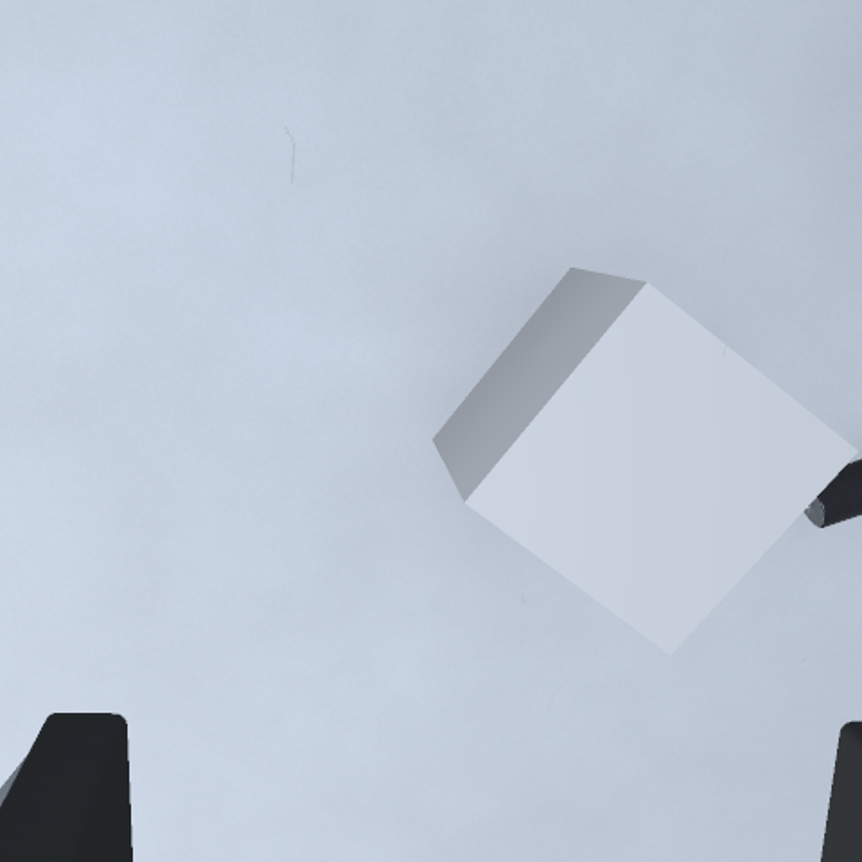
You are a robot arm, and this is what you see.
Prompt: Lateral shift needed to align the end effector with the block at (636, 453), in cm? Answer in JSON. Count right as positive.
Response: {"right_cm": 3.5}

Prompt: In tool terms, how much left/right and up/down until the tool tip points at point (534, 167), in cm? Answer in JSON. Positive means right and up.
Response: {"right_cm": 2.6, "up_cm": 6.9}

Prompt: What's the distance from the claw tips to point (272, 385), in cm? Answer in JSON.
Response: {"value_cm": 11.0}

